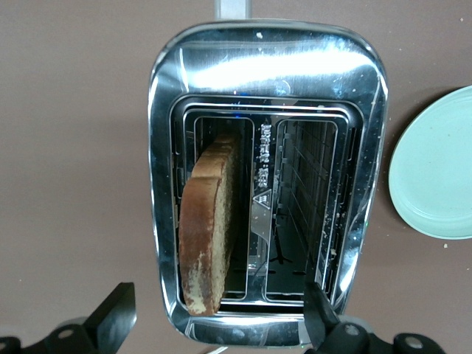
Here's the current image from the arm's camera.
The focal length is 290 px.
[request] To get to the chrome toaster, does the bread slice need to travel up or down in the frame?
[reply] up
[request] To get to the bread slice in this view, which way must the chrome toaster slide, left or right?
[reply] left
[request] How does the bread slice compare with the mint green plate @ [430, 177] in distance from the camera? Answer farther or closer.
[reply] closer
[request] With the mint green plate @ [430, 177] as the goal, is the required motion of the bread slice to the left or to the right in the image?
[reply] right
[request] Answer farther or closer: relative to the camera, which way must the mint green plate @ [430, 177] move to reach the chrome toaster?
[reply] closer
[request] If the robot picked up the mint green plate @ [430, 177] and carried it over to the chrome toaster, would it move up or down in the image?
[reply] up
